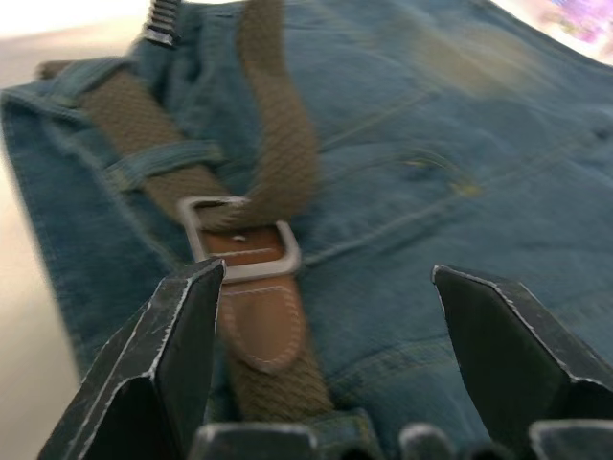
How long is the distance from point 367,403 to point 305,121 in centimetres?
10.4

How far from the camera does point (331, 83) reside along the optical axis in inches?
10.46

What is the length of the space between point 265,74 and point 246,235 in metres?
0.062

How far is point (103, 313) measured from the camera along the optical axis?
13.8 centimetres

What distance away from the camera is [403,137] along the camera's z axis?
9.52 inches

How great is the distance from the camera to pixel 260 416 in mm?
112

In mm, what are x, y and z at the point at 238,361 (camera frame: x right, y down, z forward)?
(-22, 41, 117)

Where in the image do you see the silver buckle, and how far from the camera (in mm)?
(240,251), 140 mm

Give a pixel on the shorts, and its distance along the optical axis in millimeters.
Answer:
(431, 163), 228 millimeters

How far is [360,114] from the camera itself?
250mm

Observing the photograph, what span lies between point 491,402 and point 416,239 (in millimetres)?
117

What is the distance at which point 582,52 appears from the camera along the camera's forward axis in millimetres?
385

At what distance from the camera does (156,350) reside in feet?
0.200

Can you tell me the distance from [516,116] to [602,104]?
4.10 inches

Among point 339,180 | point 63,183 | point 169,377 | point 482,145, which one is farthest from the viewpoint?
point 482,145

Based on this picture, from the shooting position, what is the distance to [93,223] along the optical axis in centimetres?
15.9

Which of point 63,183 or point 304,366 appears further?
point 63,183

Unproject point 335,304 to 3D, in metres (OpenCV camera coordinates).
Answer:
(0.012, 0.030, 0.157)

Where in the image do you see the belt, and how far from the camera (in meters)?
(279, 126), 0.137 meters

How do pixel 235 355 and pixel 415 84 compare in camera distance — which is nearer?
pixel 235 355
